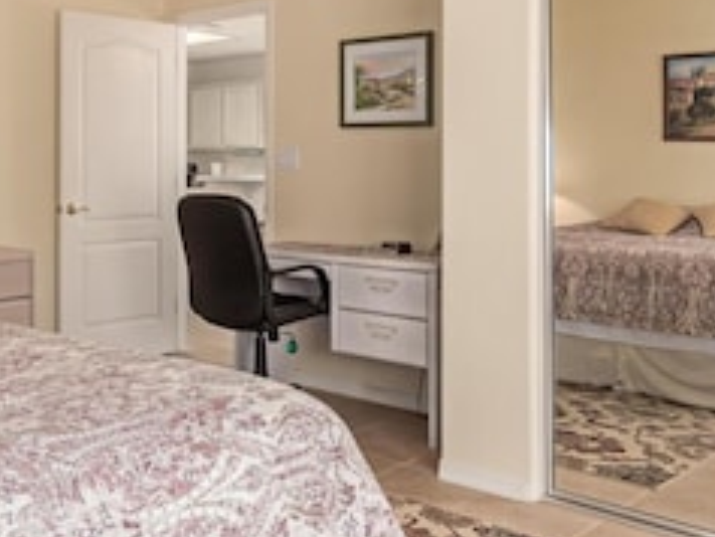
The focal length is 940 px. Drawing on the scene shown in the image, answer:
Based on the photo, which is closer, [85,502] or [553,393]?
[85,502]

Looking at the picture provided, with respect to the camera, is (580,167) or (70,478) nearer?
(70,478)

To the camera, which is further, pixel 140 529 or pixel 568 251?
pixel 568 251

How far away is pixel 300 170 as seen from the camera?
15.6 feet

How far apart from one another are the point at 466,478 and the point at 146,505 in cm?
235

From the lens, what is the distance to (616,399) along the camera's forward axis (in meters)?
3.55

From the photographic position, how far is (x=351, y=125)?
455 centimetres

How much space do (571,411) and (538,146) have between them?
97cm

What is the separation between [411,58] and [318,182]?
0.80 m

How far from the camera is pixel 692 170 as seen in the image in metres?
3.18

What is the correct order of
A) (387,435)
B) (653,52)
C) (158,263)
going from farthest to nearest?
(158,263)
(387,435)
(653,52)

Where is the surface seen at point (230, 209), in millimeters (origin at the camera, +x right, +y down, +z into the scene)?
(-523, -245, 3779)

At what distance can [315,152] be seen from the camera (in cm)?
470

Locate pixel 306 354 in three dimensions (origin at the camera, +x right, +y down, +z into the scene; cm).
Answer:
(-28, 43, 492)

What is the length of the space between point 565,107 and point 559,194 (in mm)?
313

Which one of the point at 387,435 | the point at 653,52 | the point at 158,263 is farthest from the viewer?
the point at 158,263

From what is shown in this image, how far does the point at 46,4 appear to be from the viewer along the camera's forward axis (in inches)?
183

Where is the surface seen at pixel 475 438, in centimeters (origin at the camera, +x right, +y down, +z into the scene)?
(42, 62, 364)

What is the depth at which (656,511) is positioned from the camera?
3.38 metres

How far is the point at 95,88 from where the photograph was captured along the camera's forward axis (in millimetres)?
4811

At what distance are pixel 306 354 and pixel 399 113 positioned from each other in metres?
1.36

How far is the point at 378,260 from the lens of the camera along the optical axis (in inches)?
159

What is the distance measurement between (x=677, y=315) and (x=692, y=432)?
444 millimetres
